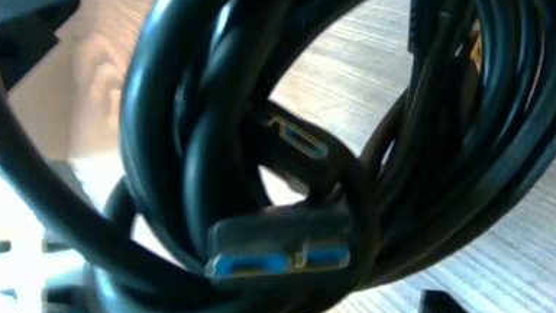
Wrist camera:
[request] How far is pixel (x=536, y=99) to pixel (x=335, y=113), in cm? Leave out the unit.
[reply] 15.8
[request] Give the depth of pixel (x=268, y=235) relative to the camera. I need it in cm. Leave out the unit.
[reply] 8.0
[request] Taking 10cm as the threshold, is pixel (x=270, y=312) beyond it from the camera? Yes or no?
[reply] No.
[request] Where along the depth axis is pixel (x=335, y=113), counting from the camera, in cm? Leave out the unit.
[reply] 25.8
